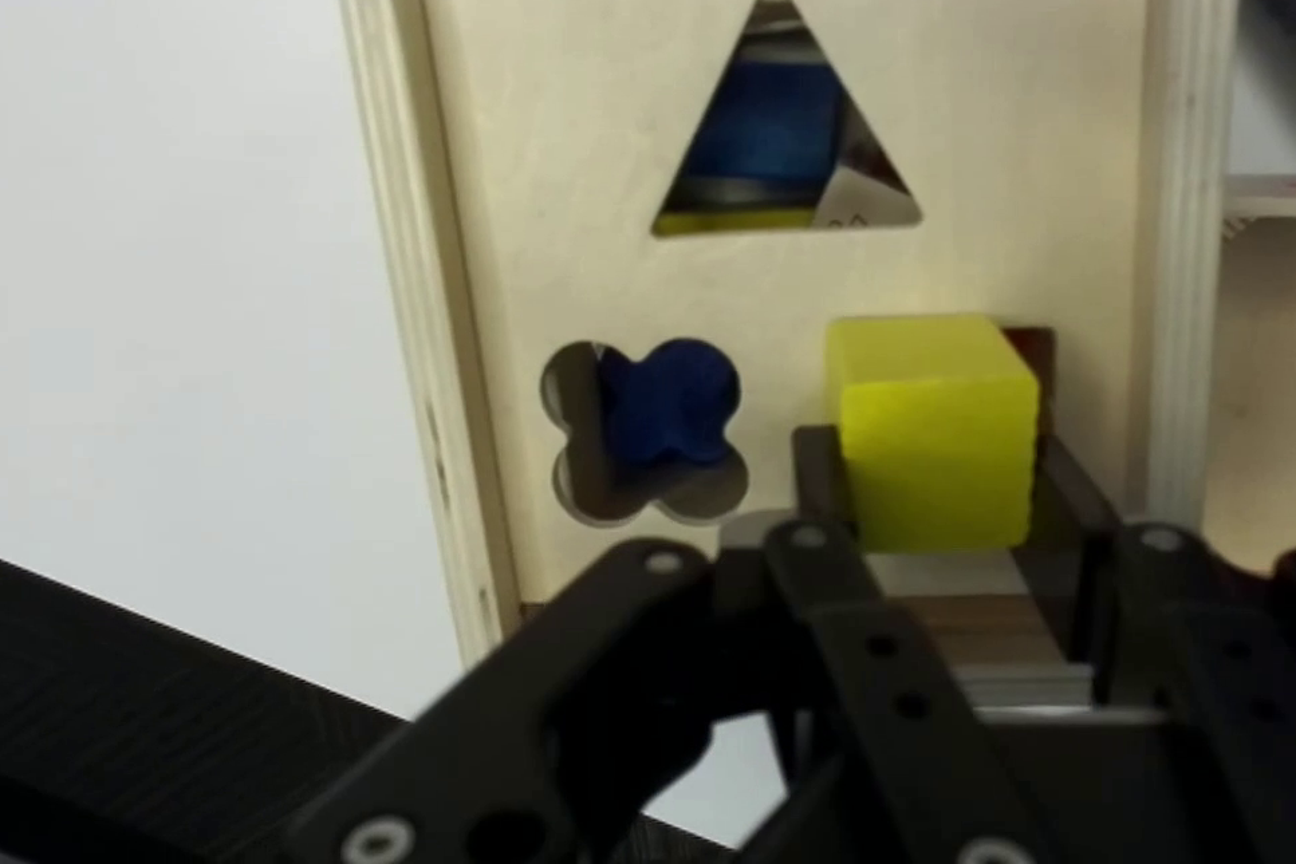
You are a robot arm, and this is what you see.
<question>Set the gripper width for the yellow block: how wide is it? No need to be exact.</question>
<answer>32 mm</answer>
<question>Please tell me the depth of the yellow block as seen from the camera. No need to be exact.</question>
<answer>159 mm</answer>
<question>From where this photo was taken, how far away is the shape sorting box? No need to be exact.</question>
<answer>165 mm</answer>
